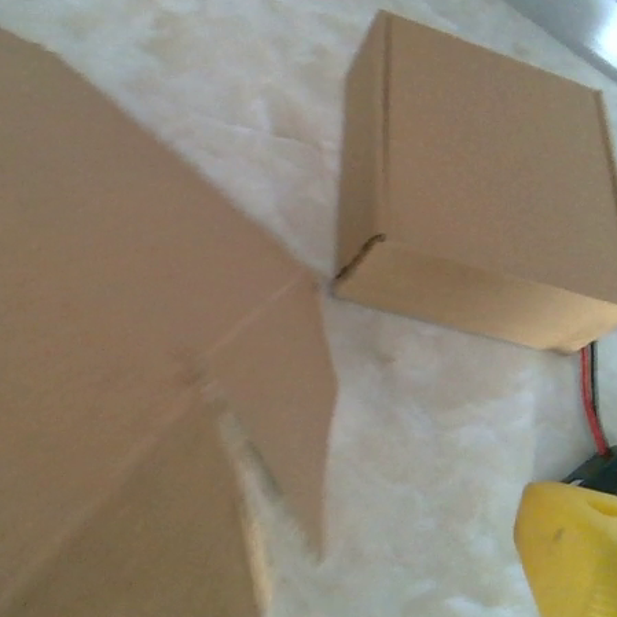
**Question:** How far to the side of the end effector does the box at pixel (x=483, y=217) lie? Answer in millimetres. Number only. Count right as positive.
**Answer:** 110

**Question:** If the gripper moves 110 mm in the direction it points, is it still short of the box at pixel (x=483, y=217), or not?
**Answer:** yes

